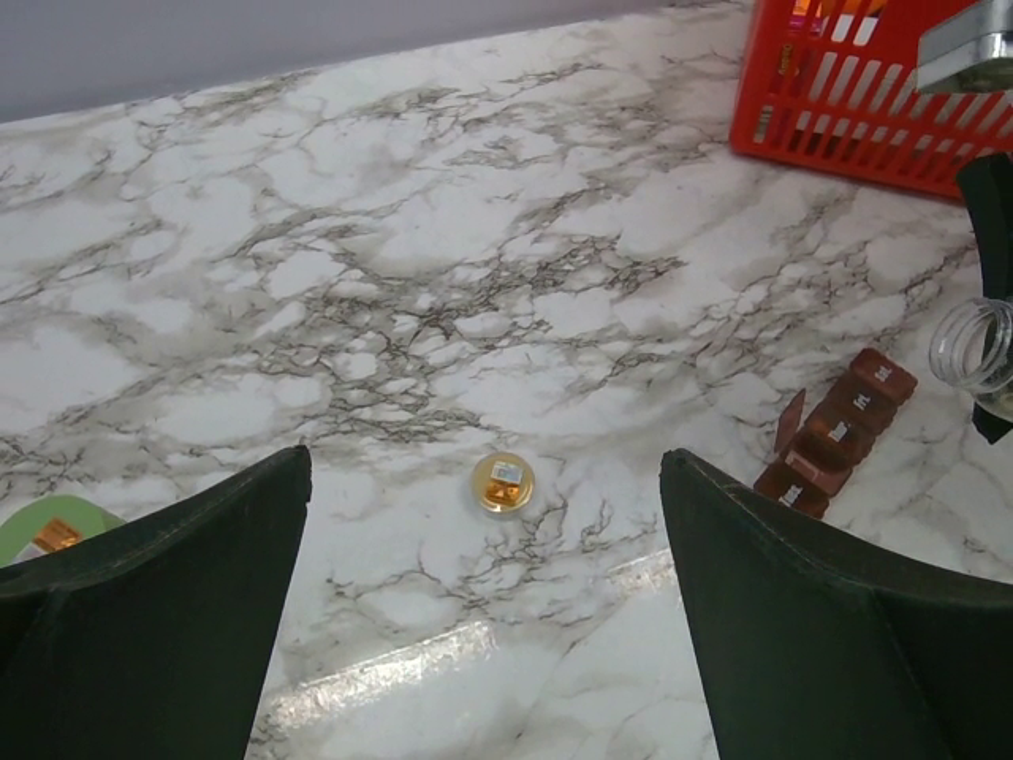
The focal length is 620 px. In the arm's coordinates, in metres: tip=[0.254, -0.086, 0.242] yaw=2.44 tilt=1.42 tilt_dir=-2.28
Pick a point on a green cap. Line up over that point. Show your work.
Green cap: pixel (56, 523)
Going straight down, the gripper lands at: (499, 635)
Gap right in the image ≈ -0.190 m
Gap up in the image ≈ 0.027 m
Image right, in the arm's axes = (cos(yaw), sin(yaw)) = (cos(2.44), sin(2.44)) = (-0.764, 0.645)
Image up, in the arm's axes = (-sin(yaw), cos(yaw)) = (-0.645, -0.764)
Move = gap right × image right + gap up × image up = -0.190 × (-0.764, 0.645) + 0.027 × (-0.645, -0.764) = (0.128, -0.143) m
Goal = tip + move = (0.254, -0.086) + (0.128, -0.143) = (0.382, -0.229) m
Distance to move = √(0.128² + (-0.143)²) = 0.192 m
Already lined up (within 0.02 m)? 0.192 ≥ 0.02, so no
